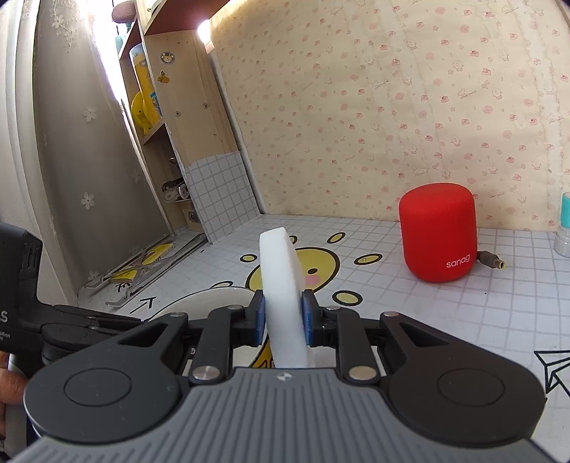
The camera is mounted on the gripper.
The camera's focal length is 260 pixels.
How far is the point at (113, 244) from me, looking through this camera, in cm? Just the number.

55.2

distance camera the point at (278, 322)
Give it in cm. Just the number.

12.1

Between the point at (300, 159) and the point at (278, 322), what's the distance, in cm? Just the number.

36.2

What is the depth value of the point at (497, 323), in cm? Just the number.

15.2

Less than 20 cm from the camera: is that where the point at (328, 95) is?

No.

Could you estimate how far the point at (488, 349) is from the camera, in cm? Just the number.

13.7

